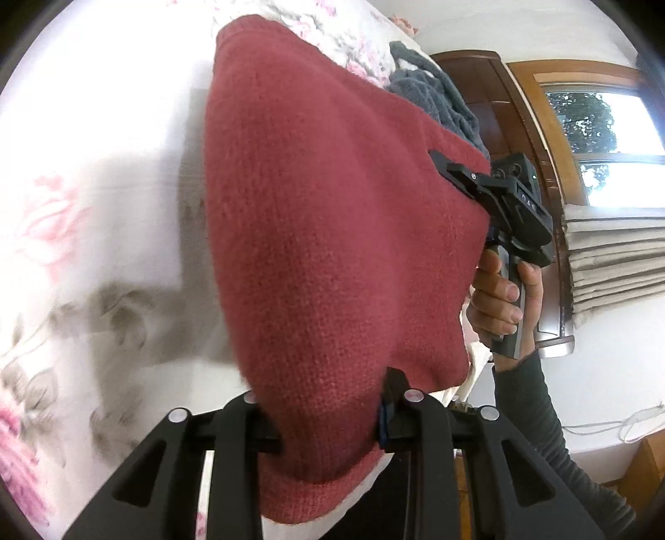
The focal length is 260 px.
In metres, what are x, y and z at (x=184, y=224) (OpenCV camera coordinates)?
(-0.107, -0.041, 0.159)

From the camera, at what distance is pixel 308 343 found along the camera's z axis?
0.077 meters

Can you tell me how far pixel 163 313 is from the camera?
14.2 centimetres

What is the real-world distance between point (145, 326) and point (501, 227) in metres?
0.301

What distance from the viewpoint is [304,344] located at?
3.02 inches

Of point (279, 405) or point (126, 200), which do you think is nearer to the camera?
point (279, 405)

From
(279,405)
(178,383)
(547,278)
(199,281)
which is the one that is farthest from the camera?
(547,278)

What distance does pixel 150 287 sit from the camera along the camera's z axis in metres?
0.136

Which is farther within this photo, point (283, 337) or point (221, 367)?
point (221, 367)

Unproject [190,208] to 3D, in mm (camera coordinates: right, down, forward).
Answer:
(-106, -55, 163)

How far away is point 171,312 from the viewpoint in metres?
0.147

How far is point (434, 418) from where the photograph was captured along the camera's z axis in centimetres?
6.5

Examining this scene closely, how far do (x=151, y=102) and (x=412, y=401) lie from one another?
0.264 metres

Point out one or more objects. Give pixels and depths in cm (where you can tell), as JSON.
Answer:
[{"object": "floral bedsheet", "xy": [92, 175]}, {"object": "fuzzy red knit sweater", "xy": [333, 249]}, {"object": "window", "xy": [602, 137]}, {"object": "grey garment", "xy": [441, 100], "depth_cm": 61.0}]

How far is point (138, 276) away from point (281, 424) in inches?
5.22

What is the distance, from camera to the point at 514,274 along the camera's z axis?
0.692 ft

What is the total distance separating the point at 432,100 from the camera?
56.2 cm

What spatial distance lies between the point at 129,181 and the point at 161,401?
6.11 inches
